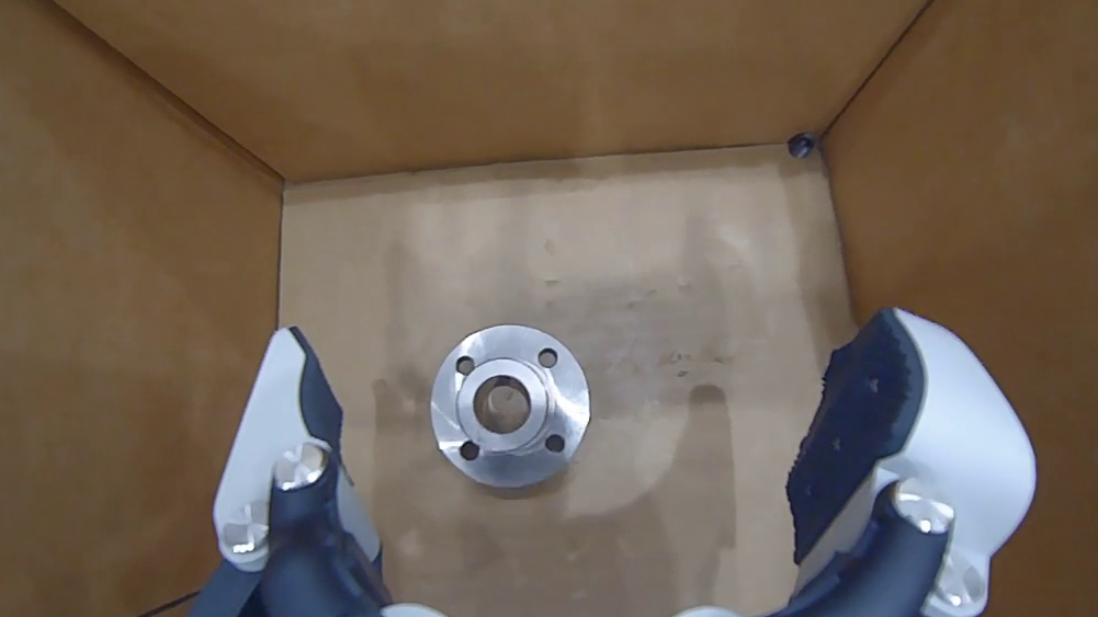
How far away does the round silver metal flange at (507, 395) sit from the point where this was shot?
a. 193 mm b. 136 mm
a

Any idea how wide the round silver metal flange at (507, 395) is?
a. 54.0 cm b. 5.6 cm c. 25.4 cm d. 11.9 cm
b

